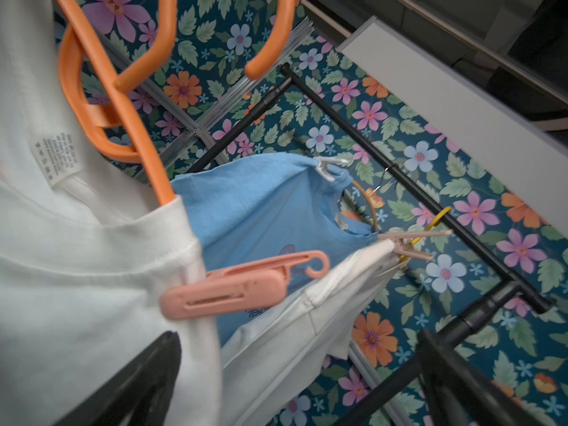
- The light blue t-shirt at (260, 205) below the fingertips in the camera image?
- No.
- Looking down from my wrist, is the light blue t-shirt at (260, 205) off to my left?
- yes
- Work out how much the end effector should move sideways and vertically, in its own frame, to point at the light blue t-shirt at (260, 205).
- Left 0.047 metres / down 0.062 metres.
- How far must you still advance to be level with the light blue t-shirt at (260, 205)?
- Approx. 0.246 metres.
